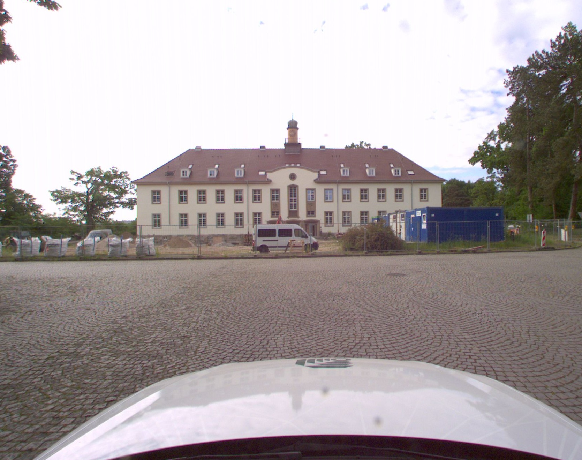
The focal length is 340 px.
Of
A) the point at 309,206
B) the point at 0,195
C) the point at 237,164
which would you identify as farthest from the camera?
the point at 0,195

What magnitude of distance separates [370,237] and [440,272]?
11.6 meters

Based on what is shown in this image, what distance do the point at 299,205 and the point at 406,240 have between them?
94.4 feet

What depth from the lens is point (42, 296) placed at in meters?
9.35

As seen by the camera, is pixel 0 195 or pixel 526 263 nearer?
pixel 526 263

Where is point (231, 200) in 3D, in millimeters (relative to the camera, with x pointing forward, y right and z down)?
(55899, -9363, -4792)

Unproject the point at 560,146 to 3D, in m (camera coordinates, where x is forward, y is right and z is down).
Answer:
(30.52, 26.07, -7.95)

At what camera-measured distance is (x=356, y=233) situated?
24.0 metres

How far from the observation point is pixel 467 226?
24377 millimetres

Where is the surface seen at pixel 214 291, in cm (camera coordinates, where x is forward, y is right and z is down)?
(898, -193, 157)

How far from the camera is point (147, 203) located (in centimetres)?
5615

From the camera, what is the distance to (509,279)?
9.76 metres

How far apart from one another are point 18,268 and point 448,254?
21.8 metres

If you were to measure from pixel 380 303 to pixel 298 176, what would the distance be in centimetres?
4993

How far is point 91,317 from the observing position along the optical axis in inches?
259

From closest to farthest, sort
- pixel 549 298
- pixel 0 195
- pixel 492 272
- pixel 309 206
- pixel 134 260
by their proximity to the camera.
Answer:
pixel 549 298 → pixel 492 272 → pixel 134 260 → pixel 309 206 → pixel 0 195

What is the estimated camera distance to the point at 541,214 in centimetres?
3874

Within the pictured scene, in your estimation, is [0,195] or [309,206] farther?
[0,195]

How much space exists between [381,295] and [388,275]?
3.37 m

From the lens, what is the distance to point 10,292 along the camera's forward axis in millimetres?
10205

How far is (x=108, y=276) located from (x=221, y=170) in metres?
47.1

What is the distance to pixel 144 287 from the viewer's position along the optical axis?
9.89 meters

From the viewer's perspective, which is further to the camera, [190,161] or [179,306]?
[190,161]
